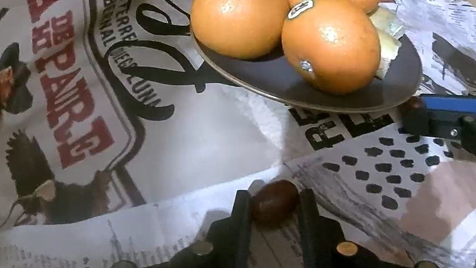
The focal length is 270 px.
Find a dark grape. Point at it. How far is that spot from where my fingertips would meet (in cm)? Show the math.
Where the fingertips would meet: at (275, 200), depth ≈ 13.1 cm
Dark grape: at (274, 207), depth ≈ 11.5 cm
Ahead = object depth − fingertip depth = 11.5 − 13.1 = -1.6 cm
Right of the fingertips ≈ 0.0 cm
Down from the fingertips ≈ -0.1 cm
Total distance = √(ahead² + right² + down²) = √((-1.6)² + 0.0² + (-0.1)²) = 1.6 cm
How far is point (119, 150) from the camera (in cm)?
13.3
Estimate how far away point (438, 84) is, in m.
0.222
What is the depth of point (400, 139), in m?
0.169
